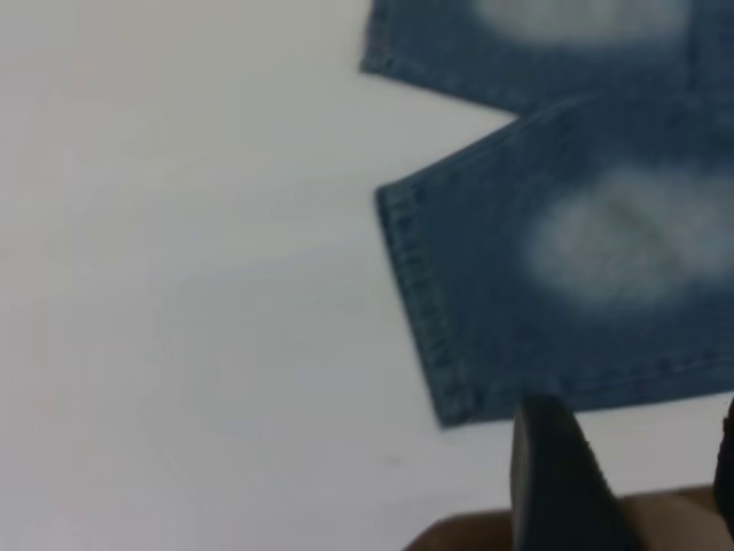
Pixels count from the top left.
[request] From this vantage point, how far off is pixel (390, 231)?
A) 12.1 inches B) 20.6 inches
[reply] B
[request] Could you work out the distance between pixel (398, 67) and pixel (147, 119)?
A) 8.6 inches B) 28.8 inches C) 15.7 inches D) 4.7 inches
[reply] A
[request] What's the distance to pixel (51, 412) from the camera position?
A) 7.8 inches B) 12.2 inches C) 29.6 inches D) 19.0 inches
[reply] D
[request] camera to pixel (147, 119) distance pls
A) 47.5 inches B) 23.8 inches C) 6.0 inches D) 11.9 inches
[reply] B
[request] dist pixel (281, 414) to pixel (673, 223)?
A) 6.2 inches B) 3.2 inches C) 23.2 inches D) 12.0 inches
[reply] D
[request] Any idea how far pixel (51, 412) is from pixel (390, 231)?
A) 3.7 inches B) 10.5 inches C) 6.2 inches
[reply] B
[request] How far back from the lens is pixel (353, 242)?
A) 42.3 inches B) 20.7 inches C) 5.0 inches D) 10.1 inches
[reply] B
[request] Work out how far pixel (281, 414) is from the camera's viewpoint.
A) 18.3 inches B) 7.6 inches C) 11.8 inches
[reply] A
